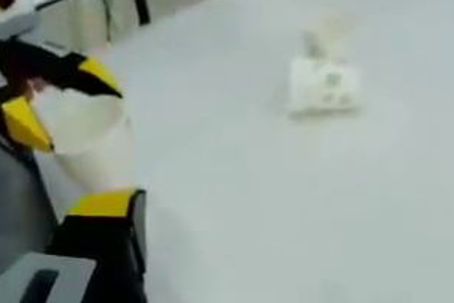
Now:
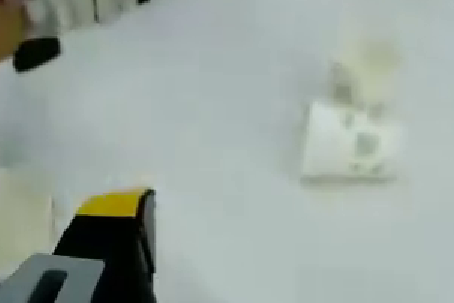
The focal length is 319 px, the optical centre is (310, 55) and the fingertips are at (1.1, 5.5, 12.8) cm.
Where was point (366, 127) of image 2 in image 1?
[331, 69]
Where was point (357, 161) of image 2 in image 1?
[327, 92]
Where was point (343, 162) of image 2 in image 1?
[318, 96]
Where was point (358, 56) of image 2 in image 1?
[323, 25]
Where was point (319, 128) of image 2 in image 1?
[298, 77]
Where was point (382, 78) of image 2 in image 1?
[342, 39]
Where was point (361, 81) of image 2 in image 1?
[325, 40]
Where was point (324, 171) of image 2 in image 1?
[303, 106]
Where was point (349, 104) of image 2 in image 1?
[318, 56]
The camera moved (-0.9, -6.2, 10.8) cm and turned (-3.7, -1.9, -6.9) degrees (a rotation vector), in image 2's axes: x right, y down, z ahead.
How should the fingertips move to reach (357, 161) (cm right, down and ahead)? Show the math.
Same point in image 1: (327, 92)
Lens distortion: small
Corrected for the turn = (327, 92) rotated by (3.7, 1.9, 6.9) degrees = (334, 74)
Disparity in y = 74 − 161 = -87 px
Pixels from centre = 74 − 55 = 19 px
Depth = (focal length × move down − pixels from centre × move ahead) ÷ disparity = (319 × (-6.2) − 19 × 10.8) ÷ (-87) = (-1977.8 − 205.2) ÷ (-87) = -2183 ÷ (-87) = 25.1 cm
Right of the camera ≈ 3.8 cm
Down from the camera ≈ 8.7 cm
Offset = (right, down, depth) − fingertips = (3.8, 8.7, 25.1) − (1.1, 5.5, 12.8) = (2.7, 3.2, 12.3) cm
Between the fingers? no
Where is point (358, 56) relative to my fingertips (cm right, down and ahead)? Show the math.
Same point in image 1: (323, 25)
Lens distortion: small
Corrected for the turn = (323, 25) rotated by (3.7, 1.9, 6.9) degrees = (339, 6)
Disparity in y = 6 − 56 = -50 px
Pixels from centre = 6 − 55 = -49 px
Depth = (focal length × move down − pixels from centre × move ahead) ÷ disparity = (319 × (-6.2) − (-49) × 10.8) ÷ (-50) = (-1977.8 − (-529.2)) ÷ (-50) = -1448.6 ÷ (-50) = 29.0 cm
Right of the camera = (x − centre x) × depth ÷ focal length = (358 − 310) × 29.0 ÷ 319 = 4.4 cm
Down from the camera = (y − centre y) × depth ÷ focal length = (56 − 55) × 29.0 ÷ 319 = 0.1 cm
Offset = (right, down, depth) − fingertips = (4.4, 0.1, 29.0) − (1.1, 5.5, 12.8) = (3.3, -5.4, 16.2) cm
Between the fingers? no
